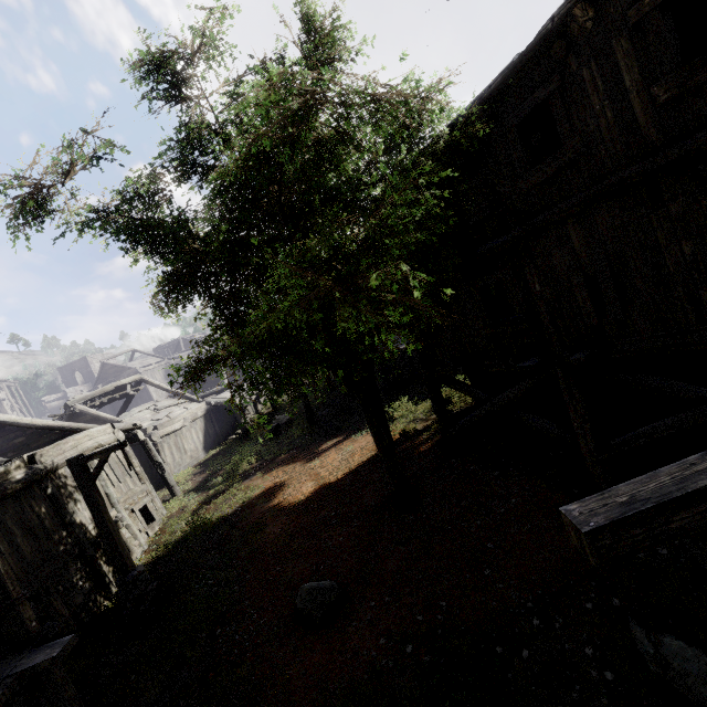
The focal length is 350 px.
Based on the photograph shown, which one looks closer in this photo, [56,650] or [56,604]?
[56,650]

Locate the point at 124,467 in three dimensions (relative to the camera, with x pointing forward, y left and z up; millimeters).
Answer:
(14758, 9570, -4773)

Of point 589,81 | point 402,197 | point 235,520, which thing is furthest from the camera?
point 235,520

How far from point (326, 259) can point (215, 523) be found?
12.2 m

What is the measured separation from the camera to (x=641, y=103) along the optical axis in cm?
537

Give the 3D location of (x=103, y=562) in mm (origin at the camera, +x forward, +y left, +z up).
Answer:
(11508, 8145, -6815)

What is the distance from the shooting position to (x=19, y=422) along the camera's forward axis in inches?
571

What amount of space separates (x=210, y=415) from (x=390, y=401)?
13452 millimetres

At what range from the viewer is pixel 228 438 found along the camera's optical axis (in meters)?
25.3

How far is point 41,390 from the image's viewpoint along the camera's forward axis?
191ft

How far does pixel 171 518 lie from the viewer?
607 inches

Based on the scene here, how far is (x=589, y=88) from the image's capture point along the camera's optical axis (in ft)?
19.1

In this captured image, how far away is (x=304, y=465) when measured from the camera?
15.9 metres

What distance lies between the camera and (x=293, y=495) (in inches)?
531

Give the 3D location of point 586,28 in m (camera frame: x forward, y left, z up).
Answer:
(5.57, -3.66, 5.13)

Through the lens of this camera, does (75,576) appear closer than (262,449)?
Yes

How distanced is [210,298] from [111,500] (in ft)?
30.7

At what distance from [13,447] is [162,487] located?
7.41 meters

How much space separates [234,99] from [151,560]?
1446 centimetres

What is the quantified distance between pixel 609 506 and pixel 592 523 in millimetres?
129

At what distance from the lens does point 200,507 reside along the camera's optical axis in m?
15.0

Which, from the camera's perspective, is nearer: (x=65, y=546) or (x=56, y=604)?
(x=56, y=604)

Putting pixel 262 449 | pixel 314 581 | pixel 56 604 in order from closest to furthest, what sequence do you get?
pixel 314 581 < pixel 56 604 < pixel 262 449
